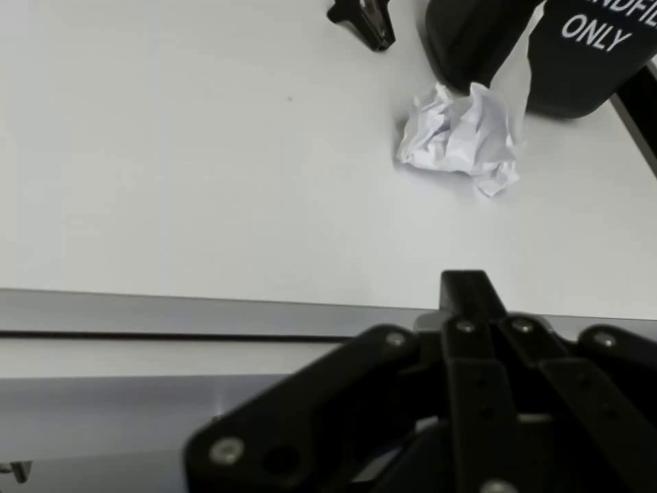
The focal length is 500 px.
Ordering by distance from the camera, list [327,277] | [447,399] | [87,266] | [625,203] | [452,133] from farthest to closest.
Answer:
[625,203] → [452,133] → [327,277] → [87,266] → [447,399]

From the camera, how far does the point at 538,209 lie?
362mm

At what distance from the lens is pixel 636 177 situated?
0.45 metres

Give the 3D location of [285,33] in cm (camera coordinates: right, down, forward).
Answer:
(-3.0, -14.9, 35.6)

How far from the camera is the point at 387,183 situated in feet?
1.02

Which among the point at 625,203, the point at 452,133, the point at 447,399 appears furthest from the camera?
the point at 625,203

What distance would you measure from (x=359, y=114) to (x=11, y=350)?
23.4 centimetres

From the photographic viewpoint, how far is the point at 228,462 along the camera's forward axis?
8.4 cm

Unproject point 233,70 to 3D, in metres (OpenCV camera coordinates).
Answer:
(-0.058, -0.108, 0.315)

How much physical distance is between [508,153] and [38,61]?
0.27m

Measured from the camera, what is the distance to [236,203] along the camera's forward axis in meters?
0.26

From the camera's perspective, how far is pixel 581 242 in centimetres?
36.1

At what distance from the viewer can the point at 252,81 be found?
0.32 m

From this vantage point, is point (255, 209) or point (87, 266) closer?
point (87, 266)

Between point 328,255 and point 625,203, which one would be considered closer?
point 328,255

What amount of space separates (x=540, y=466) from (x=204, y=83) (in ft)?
0.91

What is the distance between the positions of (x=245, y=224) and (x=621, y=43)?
314mm

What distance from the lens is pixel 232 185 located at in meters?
0.27

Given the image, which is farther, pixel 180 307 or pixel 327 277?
pixel 327 277

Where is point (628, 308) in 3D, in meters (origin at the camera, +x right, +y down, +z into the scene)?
(0.215, 0.044, 0.343)

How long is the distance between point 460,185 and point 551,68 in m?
0.13

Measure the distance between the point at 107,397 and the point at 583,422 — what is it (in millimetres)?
213

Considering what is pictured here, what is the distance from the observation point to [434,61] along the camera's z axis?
410 mm
